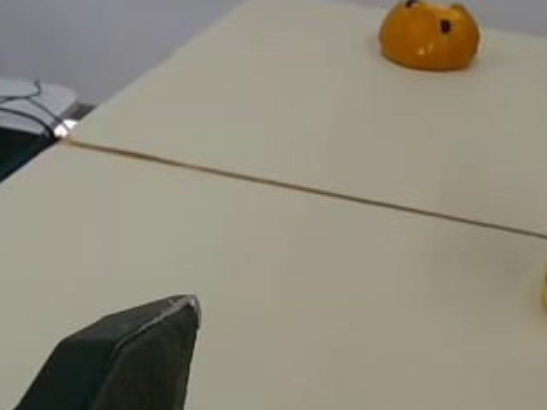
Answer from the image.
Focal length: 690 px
Question: Please give distance of the spot at pixel (132, 144) from the spot at pixel (244, 155). Measure in cm.
Answer: 6.7

Question: how far is it the spot at pixel (107, 328) to the spot at pixel (475, 321)
Measure in cm.
Answer: 24.2

Question: Tell me how far into the scene the spot at pixel (107, 328) sits, measured from the camera. Measure in cm.
Answer: 8.6

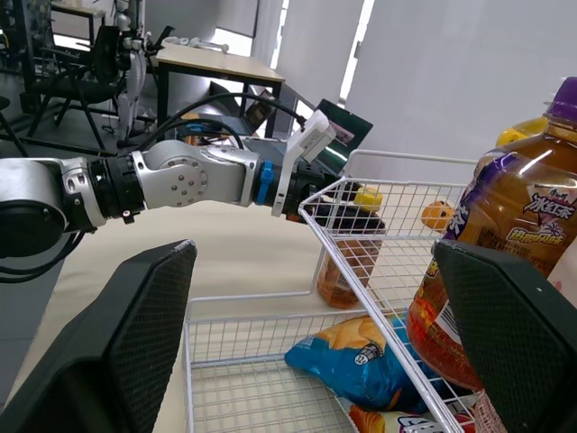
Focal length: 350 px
Question: Please give distance of the spot at pixel (56, 293) from the spot at pixel (219, 409). Measure in cm.
Answer: 21.9

Question: how far is it the spot at pixel (558, 306) to the spot at pixel (295, 404)
Measure in cm.
Answer: 31.0

Question: Tell me how far into the scene the spot at pixel (219, 409) sits, measured from the camera. Measure in cm.
Answer: 31.4

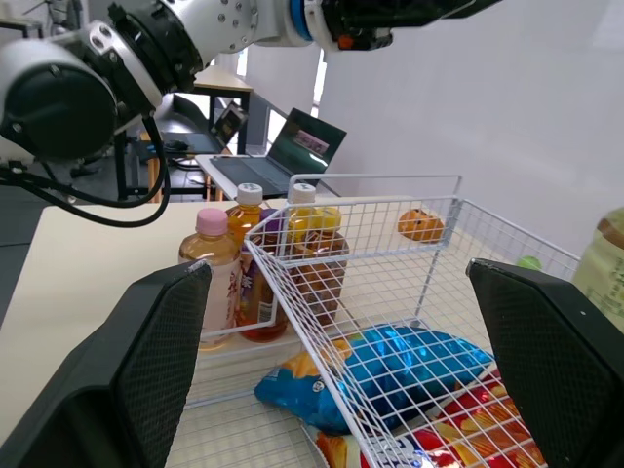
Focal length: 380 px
Question: Please give distance of the spot at pixel (396, 315) from the spot at pixel (136, 303). Measure in cm.
Answer: 46.6

Question: how far is it the spot at pixel (142, 59) to the spot at pixel (213, 259)
Measure in cm.
Answer: 19.0

Question: Tell me how far into the scene the spot at pixel (136, 303) sits, measured from the camera. Measure in cm.
Answer: 6.9

